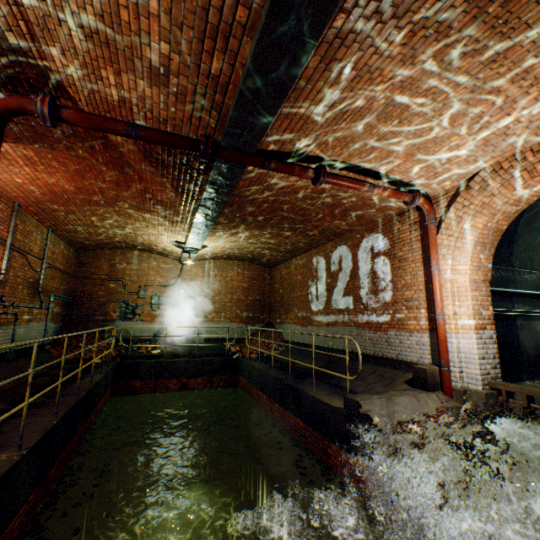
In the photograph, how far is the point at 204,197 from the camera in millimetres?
6035

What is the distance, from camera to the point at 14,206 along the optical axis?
22.3 feet

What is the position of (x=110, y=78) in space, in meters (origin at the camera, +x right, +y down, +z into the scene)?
(-2.12, -2.55, 3.59)

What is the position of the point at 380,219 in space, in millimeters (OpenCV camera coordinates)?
(3141, -1421, 7645)

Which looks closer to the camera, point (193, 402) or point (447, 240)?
point (447, 240)

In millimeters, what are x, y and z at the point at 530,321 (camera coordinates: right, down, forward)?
(6843, 1342, 7098)

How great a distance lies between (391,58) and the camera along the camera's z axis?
3199mm

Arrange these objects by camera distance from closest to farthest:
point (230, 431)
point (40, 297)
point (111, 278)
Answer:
point (40, 297) < point (230, 431) < point (111, 278)

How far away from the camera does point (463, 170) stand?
207 inches

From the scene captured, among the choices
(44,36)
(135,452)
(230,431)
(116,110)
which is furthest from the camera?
(230,431)

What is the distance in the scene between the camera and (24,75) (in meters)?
3.51

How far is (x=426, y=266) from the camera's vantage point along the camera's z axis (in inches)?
244

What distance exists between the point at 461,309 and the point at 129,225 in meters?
9.89

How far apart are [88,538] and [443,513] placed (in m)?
9.11

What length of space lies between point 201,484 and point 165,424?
2564 millimetres

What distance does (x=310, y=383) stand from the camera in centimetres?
702

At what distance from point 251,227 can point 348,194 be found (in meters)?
3.63

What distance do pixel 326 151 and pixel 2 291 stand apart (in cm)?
833

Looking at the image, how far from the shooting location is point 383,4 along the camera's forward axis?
2.55 metres

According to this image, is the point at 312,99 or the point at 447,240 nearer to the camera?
the point at 312,99

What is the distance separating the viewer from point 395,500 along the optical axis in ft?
12.6

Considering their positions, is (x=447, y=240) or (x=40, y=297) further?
(x=40, y=297)

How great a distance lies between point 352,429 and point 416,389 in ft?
5.76
